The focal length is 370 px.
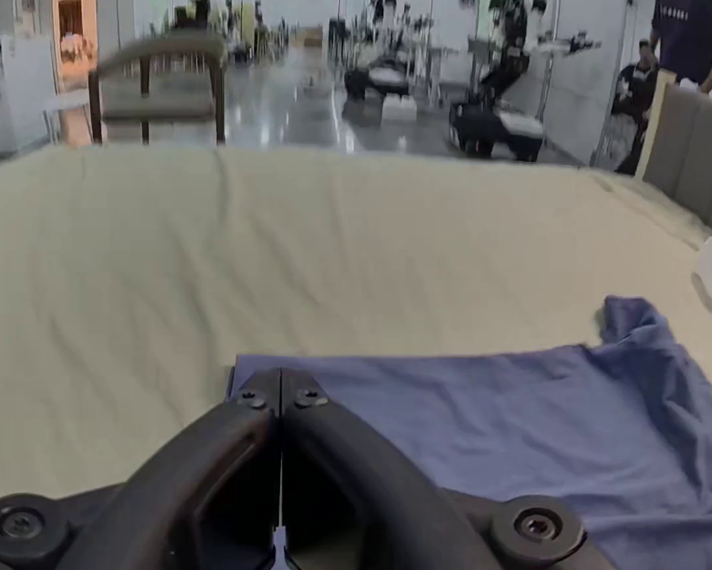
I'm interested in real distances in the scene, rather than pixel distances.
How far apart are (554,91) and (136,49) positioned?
133.16 inches

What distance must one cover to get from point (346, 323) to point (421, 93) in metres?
4.192

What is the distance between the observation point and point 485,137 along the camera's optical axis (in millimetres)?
2393

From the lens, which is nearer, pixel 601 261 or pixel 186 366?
pixel 186 366

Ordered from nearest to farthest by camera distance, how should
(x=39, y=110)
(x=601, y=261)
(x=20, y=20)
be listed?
(x=601, y=261) < (x=39, y=110) < (x=20, y=20)

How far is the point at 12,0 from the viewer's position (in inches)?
124.50

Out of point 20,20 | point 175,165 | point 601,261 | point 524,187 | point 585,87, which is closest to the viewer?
point 601,261

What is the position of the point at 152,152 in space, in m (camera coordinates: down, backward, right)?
(-0.308, -0.756, -0.484)

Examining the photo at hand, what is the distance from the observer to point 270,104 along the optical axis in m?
3.412

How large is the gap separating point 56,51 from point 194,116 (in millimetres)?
7039

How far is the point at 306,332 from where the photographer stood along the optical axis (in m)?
0.391

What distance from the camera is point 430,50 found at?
11.128 ft

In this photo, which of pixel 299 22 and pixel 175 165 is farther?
pixel 299 22

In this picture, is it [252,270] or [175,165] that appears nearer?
[252,270]

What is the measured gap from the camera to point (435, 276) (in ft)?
1.652

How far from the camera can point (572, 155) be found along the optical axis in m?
2.759

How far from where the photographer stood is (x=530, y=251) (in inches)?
23.24

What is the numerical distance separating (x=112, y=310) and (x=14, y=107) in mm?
2503

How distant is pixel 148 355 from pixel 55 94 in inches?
115.94

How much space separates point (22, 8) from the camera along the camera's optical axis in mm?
3477

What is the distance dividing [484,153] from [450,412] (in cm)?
253.0

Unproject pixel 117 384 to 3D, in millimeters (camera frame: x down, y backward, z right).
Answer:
(102, -289, -210)

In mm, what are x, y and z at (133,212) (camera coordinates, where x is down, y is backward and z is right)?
(-109, -523, -360)
